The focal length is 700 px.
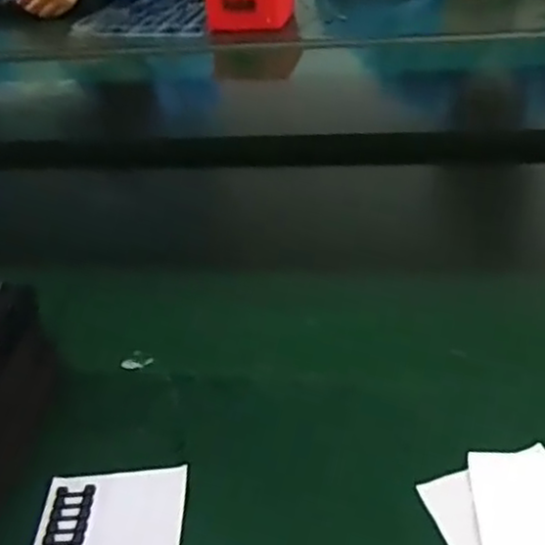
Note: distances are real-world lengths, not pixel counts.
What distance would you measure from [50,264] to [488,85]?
0.81 m

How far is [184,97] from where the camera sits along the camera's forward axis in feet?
4.96

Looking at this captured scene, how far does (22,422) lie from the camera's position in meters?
0.39

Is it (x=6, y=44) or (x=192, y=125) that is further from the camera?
(x=192, y=125)

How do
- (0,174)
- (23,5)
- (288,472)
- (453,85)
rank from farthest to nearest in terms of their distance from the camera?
1. (453,85)
2. (23,5)
3. (0,174)
4. (288,472)

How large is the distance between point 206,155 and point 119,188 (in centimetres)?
15.1

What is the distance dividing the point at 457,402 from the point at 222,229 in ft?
2.98

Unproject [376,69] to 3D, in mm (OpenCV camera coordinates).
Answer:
(202, -394, 1343)

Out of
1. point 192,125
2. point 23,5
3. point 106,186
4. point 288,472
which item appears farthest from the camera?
point 192,125

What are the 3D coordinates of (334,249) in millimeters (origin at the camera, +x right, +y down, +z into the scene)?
(125, -46, 1416)

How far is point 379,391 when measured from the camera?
403mm

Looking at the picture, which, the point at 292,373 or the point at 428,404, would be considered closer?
the point at 428,404

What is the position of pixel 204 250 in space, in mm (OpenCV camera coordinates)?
(-120, -38, 1244)

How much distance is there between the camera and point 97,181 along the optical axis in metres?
1.03

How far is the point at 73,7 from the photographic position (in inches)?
45.84

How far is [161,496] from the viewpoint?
1.159 ft

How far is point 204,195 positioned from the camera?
3.994ft

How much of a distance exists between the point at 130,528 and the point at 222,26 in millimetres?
812

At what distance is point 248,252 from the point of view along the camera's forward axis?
130.4 cm

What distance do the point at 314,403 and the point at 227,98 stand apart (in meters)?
1.24

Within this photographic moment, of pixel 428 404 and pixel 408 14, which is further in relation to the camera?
pixel 408 14

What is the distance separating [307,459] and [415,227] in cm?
116.4

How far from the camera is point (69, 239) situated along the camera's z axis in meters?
1.01
